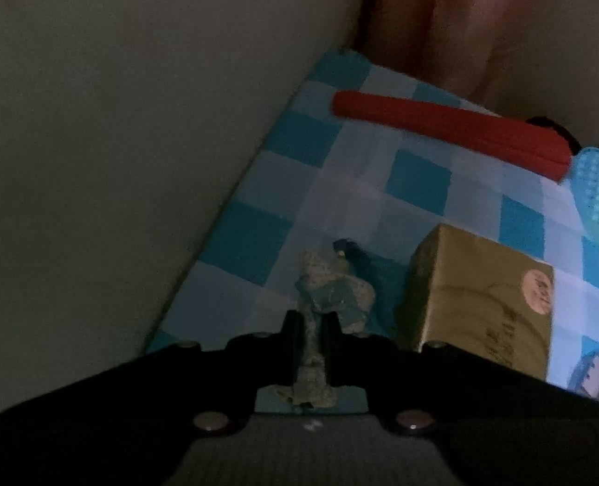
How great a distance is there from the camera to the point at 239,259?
0.752 ft

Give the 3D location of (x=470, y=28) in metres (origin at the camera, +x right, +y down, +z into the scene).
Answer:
(0.200, -0.255, 0.315)

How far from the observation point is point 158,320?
218 mm

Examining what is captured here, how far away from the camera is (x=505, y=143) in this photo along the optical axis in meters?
0.293

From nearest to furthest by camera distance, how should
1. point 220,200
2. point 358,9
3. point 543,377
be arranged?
point 543,377 → point 220,200 → point 358,9

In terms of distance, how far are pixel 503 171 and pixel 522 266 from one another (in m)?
0.163

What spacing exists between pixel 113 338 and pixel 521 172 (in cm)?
37.9

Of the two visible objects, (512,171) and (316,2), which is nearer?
(316,2)

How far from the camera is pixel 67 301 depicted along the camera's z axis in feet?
0.394

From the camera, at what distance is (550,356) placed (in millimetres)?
209

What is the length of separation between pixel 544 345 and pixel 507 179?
0.195 metres

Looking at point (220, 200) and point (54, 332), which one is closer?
point (54, 332)

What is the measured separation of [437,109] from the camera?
303mm

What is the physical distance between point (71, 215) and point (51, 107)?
4.4cm

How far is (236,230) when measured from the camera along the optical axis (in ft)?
0.784

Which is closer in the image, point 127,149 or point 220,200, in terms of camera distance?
point 127,149

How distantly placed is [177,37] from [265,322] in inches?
6.53

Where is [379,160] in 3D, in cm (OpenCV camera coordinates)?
(6.8, -7.0, 28.2)

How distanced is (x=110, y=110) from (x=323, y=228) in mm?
169

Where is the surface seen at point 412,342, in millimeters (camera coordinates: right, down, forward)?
(58, 52, 168)

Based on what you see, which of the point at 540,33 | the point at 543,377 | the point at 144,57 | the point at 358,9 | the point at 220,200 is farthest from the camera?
the point at 540,33

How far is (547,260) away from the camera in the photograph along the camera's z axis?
252mm

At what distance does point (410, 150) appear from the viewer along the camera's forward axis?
29.2 centimetres
